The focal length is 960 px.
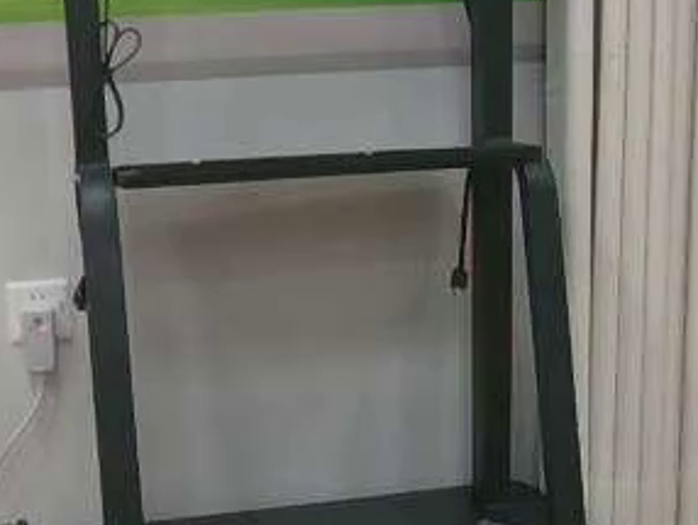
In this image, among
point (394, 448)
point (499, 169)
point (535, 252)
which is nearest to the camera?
point (535, 252)

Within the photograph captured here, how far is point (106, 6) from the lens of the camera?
1.242 meters

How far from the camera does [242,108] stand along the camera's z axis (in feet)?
4.309

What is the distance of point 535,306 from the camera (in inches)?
46.11

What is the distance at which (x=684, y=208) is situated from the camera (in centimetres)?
134.0

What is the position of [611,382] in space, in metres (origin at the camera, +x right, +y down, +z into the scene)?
(0.345, 0.163, 1.334)

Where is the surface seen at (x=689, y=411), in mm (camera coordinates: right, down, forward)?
(461, 208, 1379)

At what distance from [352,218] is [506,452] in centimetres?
39.0

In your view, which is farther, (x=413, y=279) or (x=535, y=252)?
(x=413, y=279)

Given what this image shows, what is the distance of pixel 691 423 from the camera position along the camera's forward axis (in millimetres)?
1381

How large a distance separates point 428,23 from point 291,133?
24.1cm

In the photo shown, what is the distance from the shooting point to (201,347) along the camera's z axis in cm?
133.8

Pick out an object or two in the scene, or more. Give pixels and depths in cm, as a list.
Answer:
- black metal television stand (294, 218): 134.9 cm
- white wall socket (37, 316): 124.2 cm

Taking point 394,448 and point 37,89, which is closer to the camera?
point 37,89

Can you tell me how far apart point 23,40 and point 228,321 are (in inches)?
18.49

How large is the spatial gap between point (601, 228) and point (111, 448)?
698 mm

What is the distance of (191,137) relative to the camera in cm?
130.1

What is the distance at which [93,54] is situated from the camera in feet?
3.653
